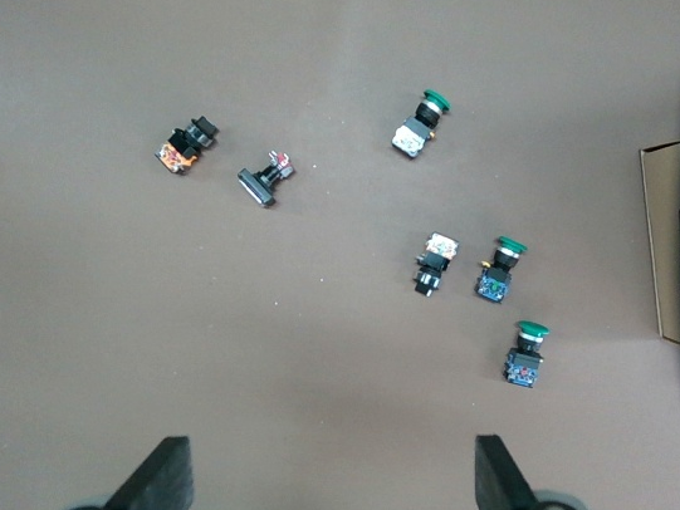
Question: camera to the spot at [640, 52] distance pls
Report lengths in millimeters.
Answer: 594 millimeters

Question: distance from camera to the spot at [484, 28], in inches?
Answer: 23.9 inches

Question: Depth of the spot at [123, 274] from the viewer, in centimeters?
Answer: 65.8 centimeters

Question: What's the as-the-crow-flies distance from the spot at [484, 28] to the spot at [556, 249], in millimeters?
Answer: 293 millimeters

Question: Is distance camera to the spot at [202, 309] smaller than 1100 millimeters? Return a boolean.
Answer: True

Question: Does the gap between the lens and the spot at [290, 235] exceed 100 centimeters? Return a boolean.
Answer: False

